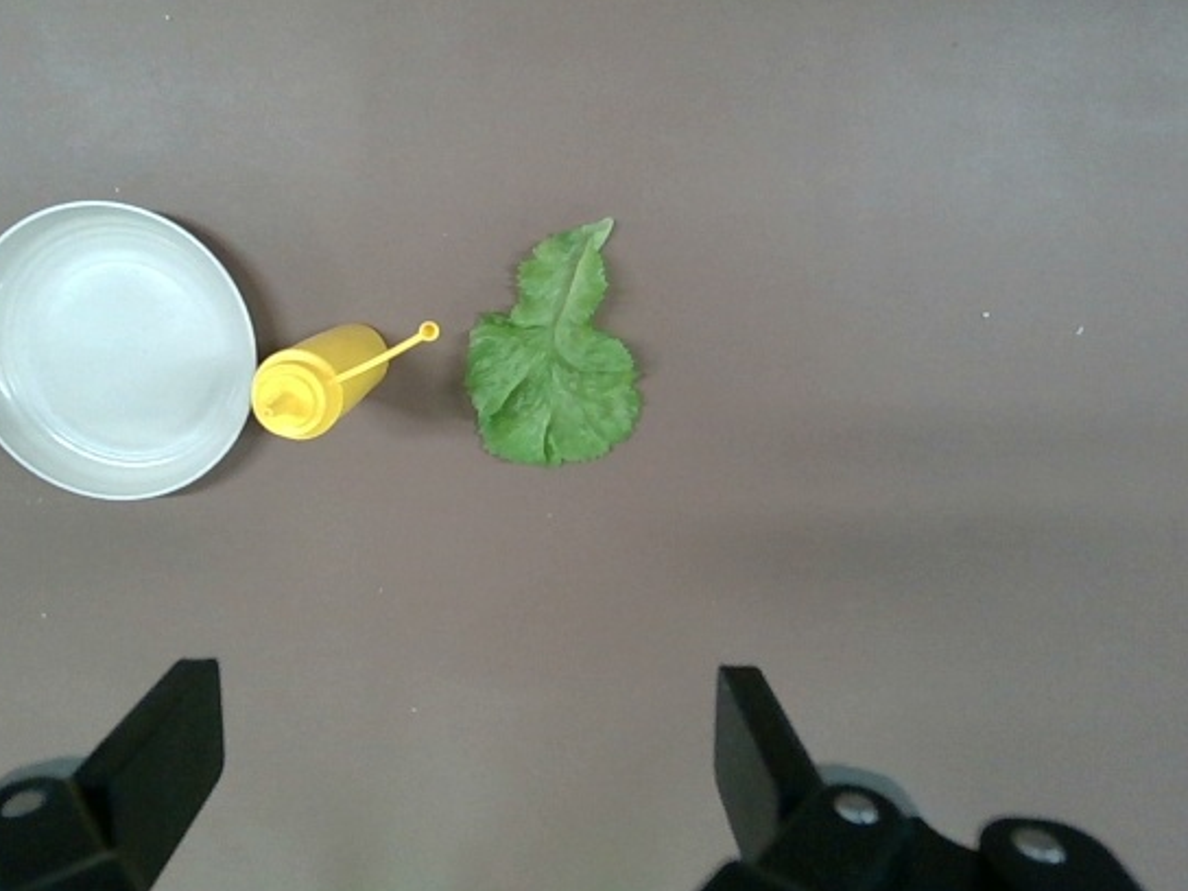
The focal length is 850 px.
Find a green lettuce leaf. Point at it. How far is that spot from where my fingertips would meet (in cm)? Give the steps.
Where the fingertips would meet: pixel (476, 684), depth ≈ 16.4 cm
Green lettuce leaf: pixel (553, 383), depth ≈ 55.8 cm
Forward = object depth − fingertip depth = 55.8 − 16.4 = 39.4 cm
Right of the fingertips ≈ 2.5 cm
Down from the fingertips ≈ -5.6 cm
Total distance = √(forward² + right² + down²) = √(39.4² + 2.5² + (-5.6)²) = 39.9 cm
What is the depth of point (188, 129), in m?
0.55
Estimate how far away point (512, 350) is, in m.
0.55
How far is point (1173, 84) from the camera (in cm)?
53.0
